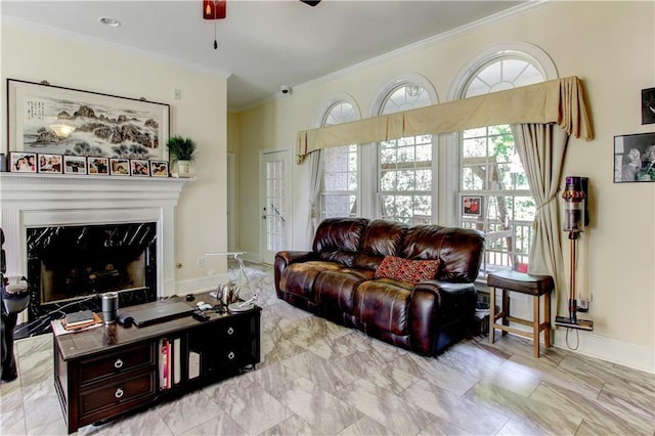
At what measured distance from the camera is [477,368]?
2.68 meters

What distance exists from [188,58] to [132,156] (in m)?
1.42

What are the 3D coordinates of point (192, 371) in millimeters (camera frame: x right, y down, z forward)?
(-858, 976, 2295)

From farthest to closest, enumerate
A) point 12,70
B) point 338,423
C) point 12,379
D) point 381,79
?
point 381,79 → point 12,70 → point 12,379 → point 338,423

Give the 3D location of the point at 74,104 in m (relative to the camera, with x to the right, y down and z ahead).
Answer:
(-2.71, -1.21, 3.86)

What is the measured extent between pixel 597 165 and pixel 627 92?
1.86 ft

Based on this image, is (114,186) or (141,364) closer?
(141,364)

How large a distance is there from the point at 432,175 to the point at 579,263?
5.42 feet

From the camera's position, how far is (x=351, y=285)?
3.34m

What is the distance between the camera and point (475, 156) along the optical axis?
148 inches

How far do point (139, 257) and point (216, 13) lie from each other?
2943mm

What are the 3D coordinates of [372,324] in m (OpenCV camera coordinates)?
(0.39, 0.93, 3.12)

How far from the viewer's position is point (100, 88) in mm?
4043

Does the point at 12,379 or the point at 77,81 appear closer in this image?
the point at 12,379

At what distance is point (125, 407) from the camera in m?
2.03

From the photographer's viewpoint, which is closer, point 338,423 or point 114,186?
point 338,423

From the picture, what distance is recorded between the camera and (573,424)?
203 centimetres

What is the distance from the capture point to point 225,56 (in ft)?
14.7

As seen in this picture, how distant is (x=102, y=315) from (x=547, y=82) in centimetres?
384

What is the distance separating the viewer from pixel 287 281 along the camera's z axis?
160 inches

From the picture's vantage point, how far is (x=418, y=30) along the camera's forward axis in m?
3.76

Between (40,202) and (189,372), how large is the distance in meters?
2.67

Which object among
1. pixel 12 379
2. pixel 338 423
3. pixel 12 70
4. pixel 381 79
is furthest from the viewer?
pixel 381 79
